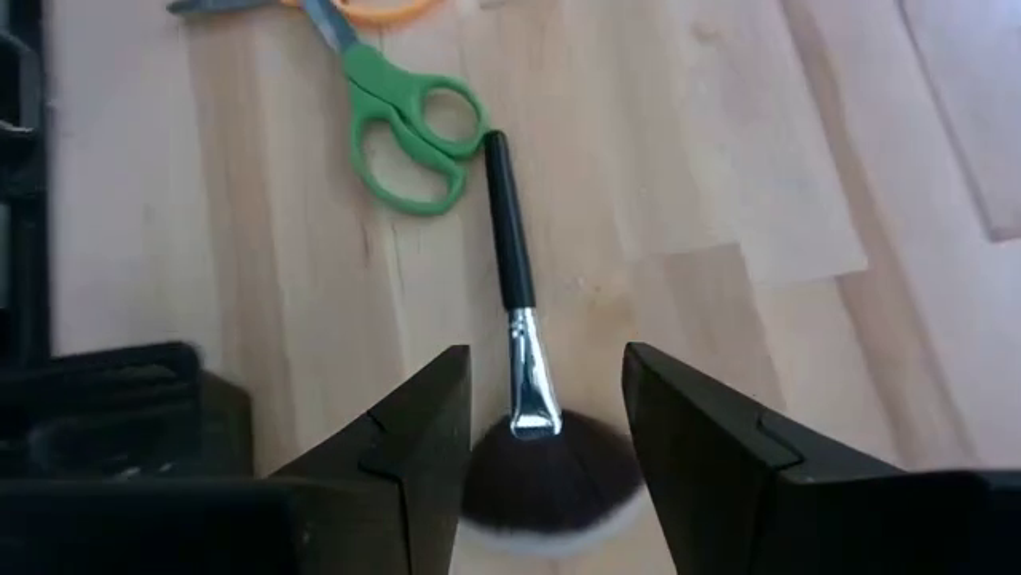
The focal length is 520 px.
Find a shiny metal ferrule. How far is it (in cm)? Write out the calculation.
Pixel: (536, 422)
Edges: (533, 308), (536, 438)
Size in the image = sqrt((536 - 533)^2 + (438 - 308)^2) = 130 px
Real size ≈ 4.6 cm
Depth = focal length * real size / size in the image = 520 * 4.6 / 130 = 18.4 cm
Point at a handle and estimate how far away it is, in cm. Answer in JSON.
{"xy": [504, 210], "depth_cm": 19.7}
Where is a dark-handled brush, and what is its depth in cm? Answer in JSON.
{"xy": [554, 476], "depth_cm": 18.4}
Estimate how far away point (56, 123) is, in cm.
22.7
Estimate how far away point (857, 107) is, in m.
0.200
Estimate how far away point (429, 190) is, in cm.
20.7
